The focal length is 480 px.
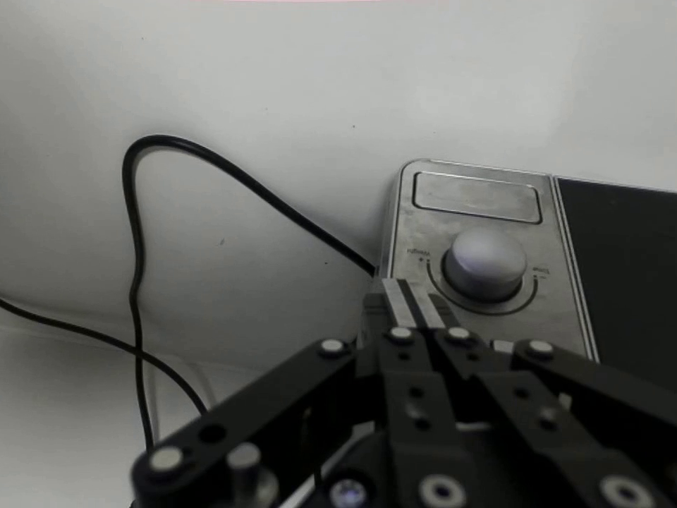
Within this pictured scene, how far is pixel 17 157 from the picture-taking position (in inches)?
12.73

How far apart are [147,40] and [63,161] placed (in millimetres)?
125

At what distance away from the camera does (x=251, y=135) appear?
11.11 inches

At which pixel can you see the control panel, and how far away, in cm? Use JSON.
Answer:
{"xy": [539, 243], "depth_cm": 22.3}

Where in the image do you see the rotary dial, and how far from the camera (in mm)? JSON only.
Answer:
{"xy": [487, 258], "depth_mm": 200}

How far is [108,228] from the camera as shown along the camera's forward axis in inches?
14.47

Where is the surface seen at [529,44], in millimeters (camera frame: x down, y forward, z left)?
(-95, 224, -86)

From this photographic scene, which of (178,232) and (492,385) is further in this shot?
(178,232)

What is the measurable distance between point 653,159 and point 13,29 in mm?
346

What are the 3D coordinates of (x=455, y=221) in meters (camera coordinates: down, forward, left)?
(-0.015, 0.229, -0.054)

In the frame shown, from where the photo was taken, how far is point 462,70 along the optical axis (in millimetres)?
237

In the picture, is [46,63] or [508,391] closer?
[508,391]

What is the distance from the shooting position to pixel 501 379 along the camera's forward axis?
104mm

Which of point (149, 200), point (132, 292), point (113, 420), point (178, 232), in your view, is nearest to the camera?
point (149, 200)

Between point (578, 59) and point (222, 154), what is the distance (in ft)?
0.64

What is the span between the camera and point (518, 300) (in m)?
0.20

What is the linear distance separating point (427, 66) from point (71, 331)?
46.8 centimetres

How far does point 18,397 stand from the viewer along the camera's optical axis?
482 millimetres

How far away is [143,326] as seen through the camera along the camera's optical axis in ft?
1.54
